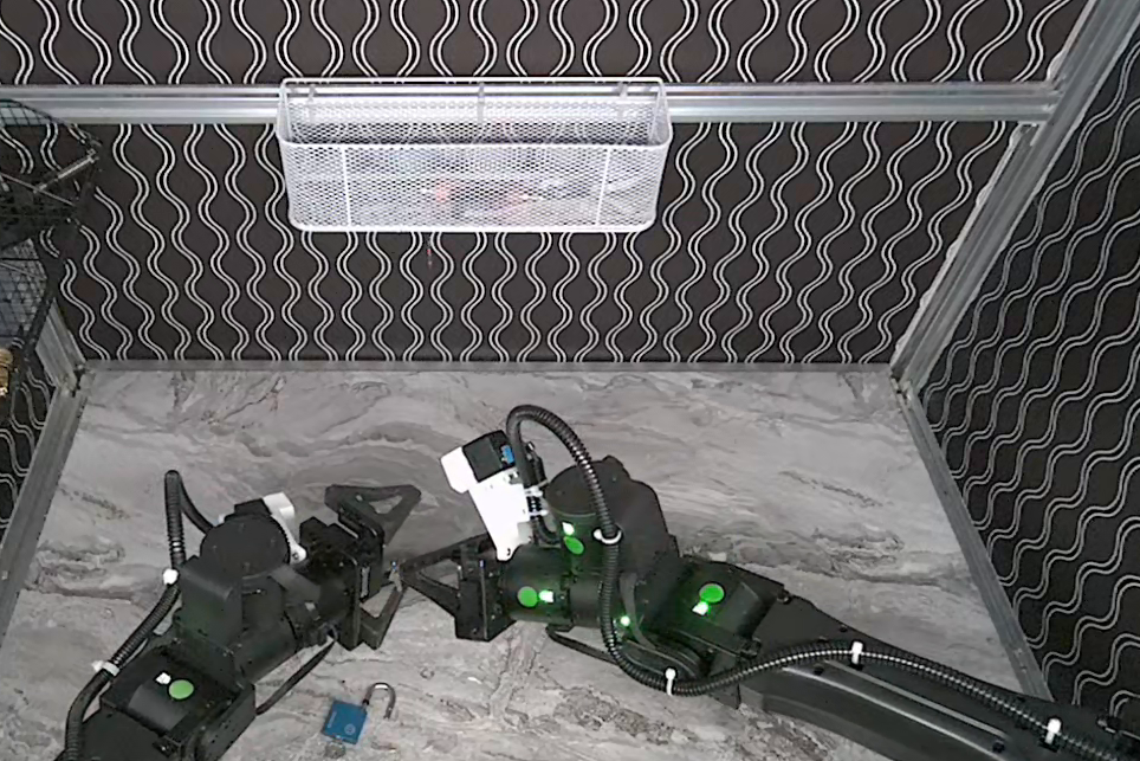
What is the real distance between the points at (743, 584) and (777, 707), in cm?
8.0
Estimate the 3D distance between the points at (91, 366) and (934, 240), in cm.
113.3
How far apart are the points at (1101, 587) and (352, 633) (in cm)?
75.2
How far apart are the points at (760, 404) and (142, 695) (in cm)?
90.3
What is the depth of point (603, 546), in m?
0.557
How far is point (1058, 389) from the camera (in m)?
0.958
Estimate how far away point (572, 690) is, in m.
0.931
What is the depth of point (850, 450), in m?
1.146
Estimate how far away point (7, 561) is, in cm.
108.1
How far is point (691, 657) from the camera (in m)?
0.550
